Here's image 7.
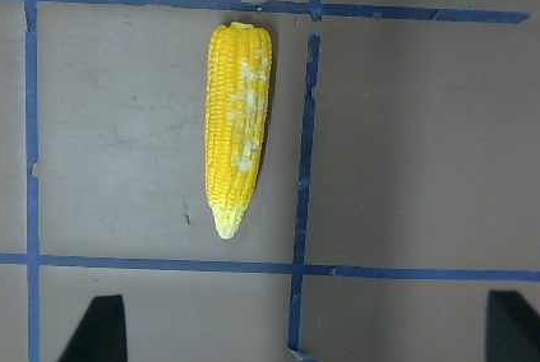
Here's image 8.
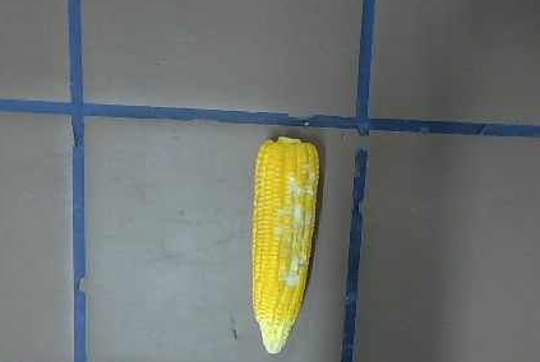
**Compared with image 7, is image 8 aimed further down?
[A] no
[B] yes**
A

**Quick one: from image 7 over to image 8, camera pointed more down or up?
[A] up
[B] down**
A

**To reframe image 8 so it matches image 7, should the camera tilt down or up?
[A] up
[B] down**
B

